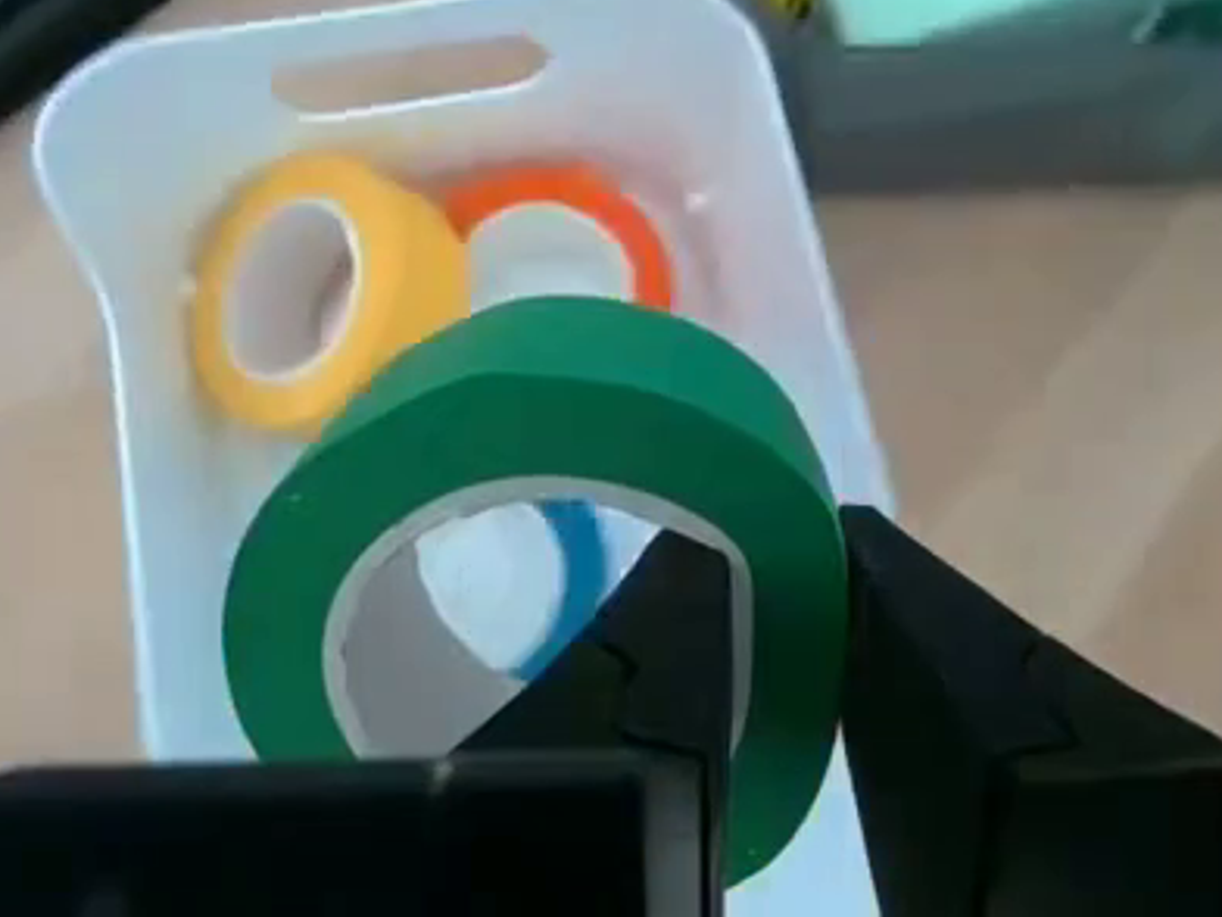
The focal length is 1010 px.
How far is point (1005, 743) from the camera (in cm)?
6.1
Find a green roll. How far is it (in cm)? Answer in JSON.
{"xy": [568, 397], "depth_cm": 9.4}
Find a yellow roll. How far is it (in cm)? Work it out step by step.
Pixel: (300, 329)
Endpoints: (197, 375), (419, 198)
Apparent size = sqrt((419 - 197)^2 + (375 - 198)^2) = 284 px
Physical size: about 6.3 cm
Depth = focal length * physical size / apparent size = 1010 * 6.3 / 284 = 22.4 cm
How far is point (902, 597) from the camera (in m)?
0.08
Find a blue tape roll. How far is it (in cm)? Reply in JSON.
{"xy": [584, 547], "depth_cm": 22.9}
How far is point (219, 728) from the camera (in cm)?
19.0
